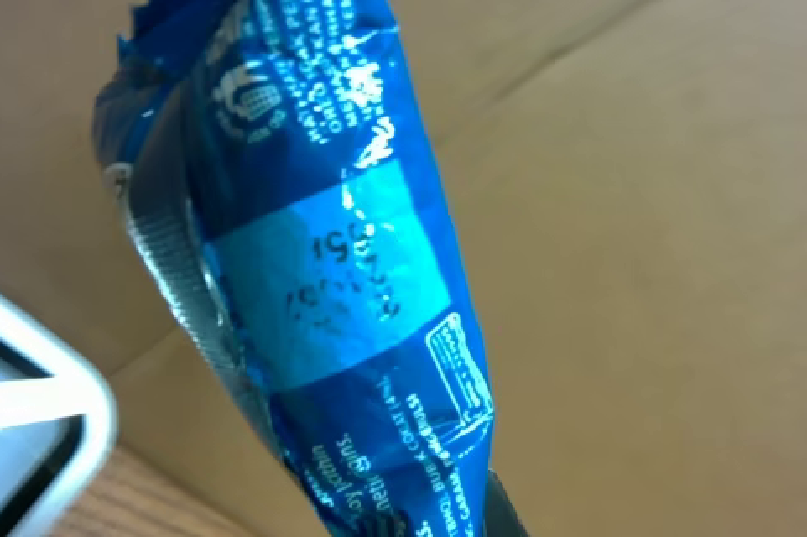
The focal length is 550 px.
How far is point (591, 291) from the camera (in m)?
0.221
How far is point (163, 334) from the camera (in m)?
0.233
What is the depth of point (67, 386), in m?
0.153
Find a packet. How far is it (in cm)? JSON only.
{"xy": [267, 156], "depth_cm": 5.5}
